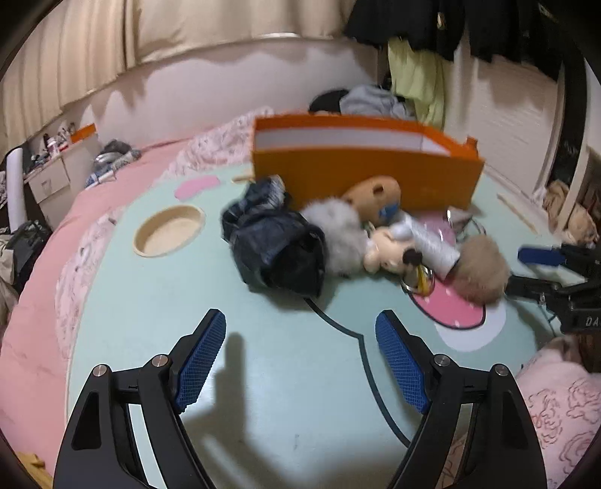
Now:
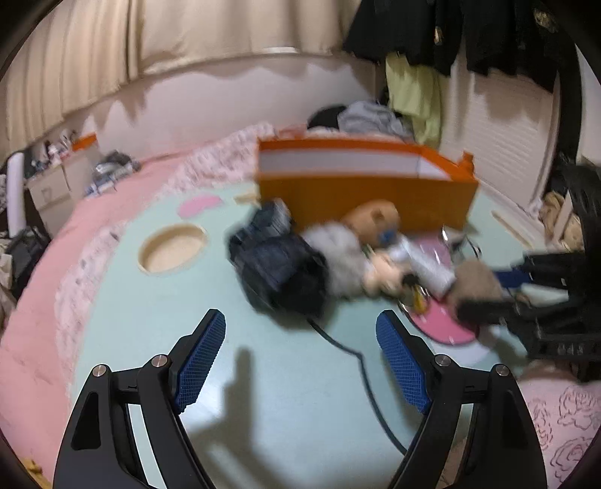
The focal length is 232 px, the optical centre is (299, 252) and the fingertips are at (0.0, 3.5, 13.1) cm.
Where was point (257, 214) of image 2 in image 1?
[251, 188]
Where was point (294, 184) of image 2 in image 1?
[291, 159]
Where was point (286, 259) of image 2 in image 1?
[282, 236]
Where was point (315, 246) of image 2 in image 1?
[313, 222]
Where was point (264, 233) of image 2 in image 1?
[260, 209]
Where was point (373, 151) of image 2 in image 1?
[374, 128]
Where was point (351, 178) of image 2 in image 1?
[351, 152]
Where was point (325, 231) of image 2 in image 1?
[323, 206]
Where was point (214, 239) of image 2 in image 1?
[211, 219]
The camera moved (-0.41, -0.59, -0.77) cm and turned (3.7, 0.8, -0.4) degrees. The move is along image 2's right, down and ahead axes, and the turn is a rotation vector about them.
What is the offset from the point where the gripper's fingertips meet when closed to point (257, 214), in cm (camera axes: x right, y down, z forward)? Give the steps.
Match in image 1: (251, 188)
Lens distortion: small
With the camera's turn undone = (251, 188) rotated by (-3.7, -0.8, 0.4) degrees = (249, 203)
Disparity in y = 203 − 214 = -11 px
Pixels from centre = 203 − 252 = -49 px
Depth = (focal length × move down − pixels from centre × move ahead) / disparity = (232 × (-0.59) − (-49) × (-0.77)) / (-11) = (-136.88 − 37.73) / (-11) = -174.61 / (-11) = 15.9 cm
Right of the camera ≈ -3.0 cm
Down from the camera ≈ -2.7 cm
Offset = (right, down, depth) − fingertips = (-3.0, -2.7, 15.9) − (0.0, 3.5, 13.1) = (-3.0, -6.2, 2.8) cm
Between the fingers? no
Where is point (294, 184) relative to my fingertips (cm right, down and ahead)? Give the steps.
Match in image 1: (291, 159)
Lens distortion: small
With the camera's turn undone = (291, 159) rotated by (-3.7, -0.8, 0.4) degrees = (289, 176)
Disparity in y = 176 − 184 = -8 px, too small to triangulate
Estimated depth ≈ 17.0 cm
Right of the camera ≈ -0.3 cm
Down from the camera ≈ -5.2 cm
Offset = (right, down, depth) − fingertips = (-0.3, -5.2, 17.0) − (0.0, 3.5, 13.1) = (-0.3, -8.7, 3.9) cm
Between the fingers? no
